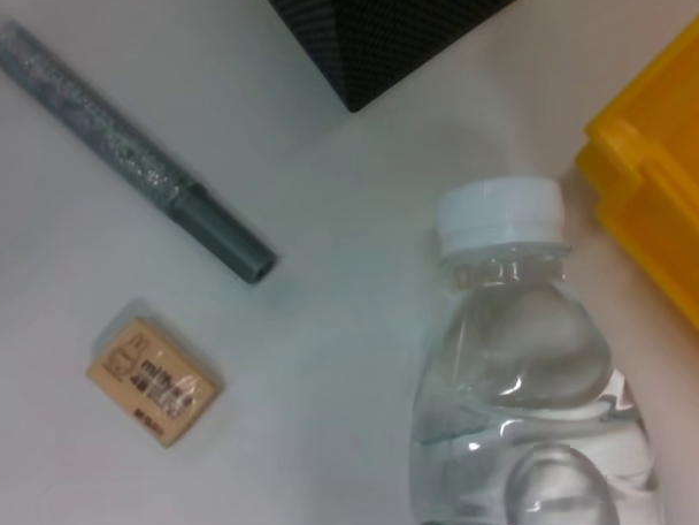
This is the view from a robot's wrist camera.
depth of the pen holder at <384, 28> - 182 mm.
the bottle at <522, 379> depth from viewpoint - 168 mm.
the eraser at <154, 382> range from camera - 198 mm.
